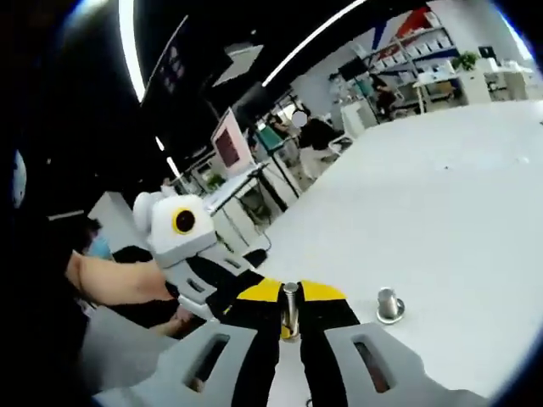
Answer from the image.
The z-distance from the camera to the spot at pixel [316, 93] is 487.3 cm.
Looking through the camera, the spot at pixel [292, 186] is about 208.1 cm away.
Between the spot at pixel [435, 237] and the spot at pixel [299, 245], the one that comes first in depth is the spot at pixel [435, 237].
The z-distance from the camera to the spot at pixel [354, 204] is 42.8 cm.
